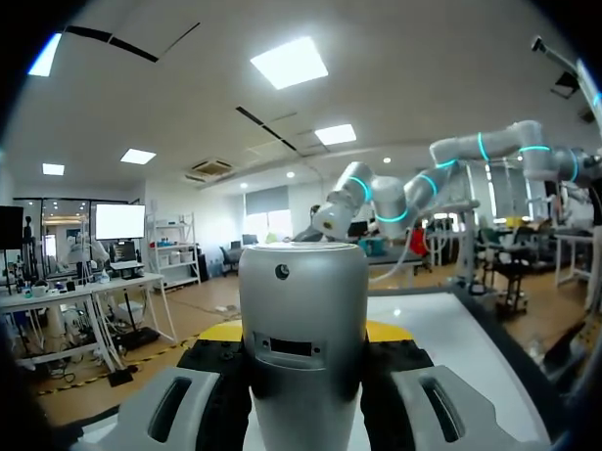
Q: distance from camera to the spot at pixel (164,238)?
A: 162.6 inches.
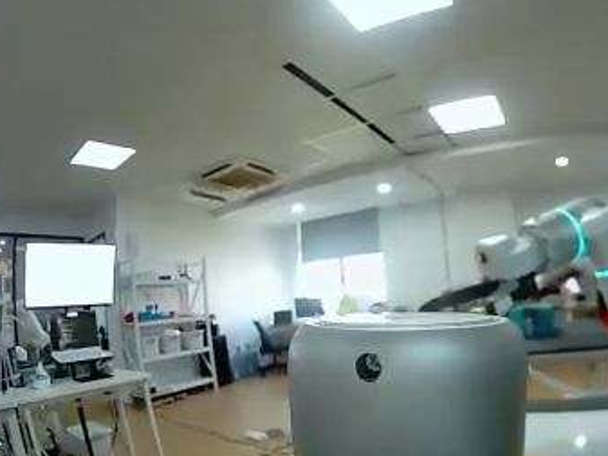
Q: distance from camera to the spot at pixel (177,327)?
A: 192.6 inches.
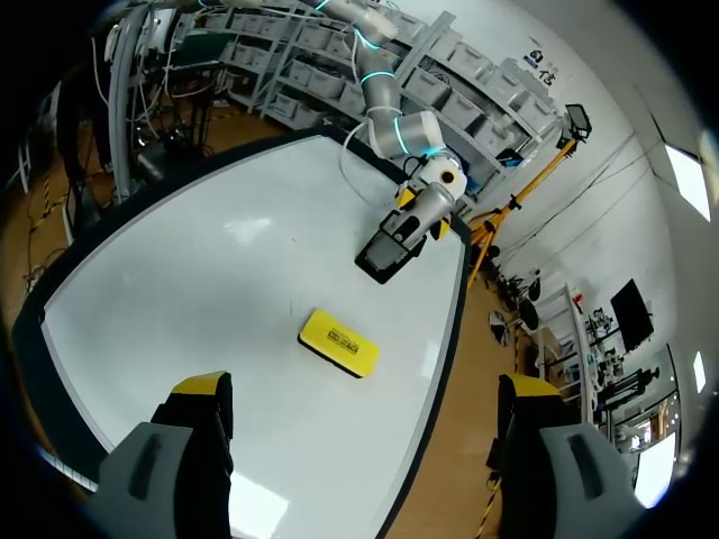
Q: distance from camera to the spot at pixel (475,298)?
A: 79.9 inches.
